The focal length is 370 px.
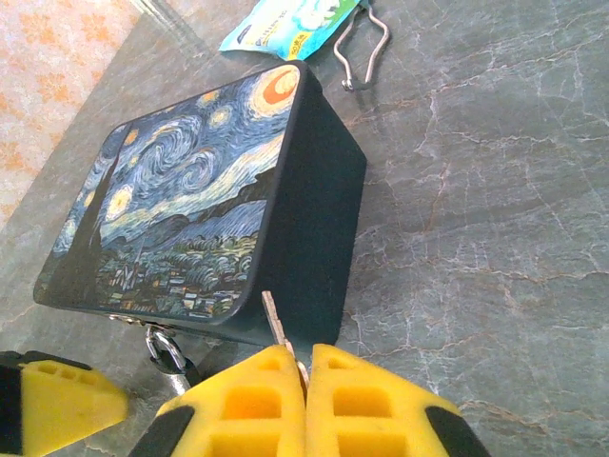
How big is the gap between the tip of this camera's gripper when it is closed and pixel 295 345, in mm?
65

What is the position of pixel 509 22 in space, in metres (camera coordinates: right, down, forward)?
(0.118, -0.119, 0.216)

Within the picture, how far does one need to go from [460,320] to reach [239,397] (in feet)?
0.39

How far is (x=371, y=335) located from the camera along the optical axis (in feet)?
0.58

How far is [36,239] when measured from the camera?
45.4 centimetres

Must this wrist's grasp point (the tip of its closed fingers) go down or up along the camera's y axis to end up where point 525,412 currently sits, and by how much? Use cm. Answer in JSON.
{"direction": "down", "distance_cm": 3.2}

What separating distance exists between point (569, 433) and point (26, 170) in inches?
30.10

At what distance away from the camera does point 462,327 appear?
157 millimetres

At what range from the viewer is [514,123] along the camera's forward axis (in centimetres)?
18.6

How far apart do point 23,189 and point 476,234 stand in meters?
0.71

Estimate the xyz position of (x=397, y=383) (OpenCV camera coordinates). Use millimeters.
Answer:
(17, 31, 72)

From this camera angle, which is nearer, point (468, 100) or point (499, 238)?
point (499, 238)

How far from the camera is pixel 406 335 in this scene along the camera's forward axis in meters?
0.17

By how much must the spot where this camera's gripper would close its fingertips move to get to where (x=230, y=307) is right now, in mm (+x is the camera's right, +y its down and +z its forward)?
(-27, -7, 36)

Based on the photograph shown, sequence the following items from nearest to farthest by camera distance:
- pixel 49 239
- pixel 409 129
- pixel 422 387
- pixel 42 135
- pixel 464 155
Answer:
1. pixel 422 387
2. pixel 464 155
3. pixel 409 129
4. pixel 49 239
5. pixel 42 135

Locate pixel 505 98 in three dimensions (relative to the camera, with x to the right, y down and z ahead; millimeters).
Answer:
(104, -67, 195)

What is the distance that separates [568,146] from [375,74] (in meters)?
0.14

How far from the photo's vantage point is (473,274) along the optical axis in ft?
0.54

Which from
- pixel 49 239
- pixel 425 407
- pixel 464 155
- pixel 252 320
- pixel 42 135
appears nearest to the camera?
pixel 425 407

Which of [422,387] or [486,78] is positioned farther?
[486,78]

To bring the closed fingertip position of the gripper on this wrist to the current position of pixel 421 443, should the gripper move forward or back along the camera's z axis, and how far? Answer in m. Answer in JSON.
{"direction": "back", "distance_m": 0.039}

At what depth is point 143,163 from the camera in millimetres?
212

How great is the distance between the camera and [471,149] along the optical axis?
0.631 ft

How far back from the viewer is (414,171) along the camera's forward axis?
20.5cm

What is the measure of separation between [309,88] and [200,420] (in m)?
0.14

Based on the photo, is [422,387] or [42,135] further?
[42,135]

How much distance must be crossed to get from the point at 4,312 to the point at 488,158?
0.50 m
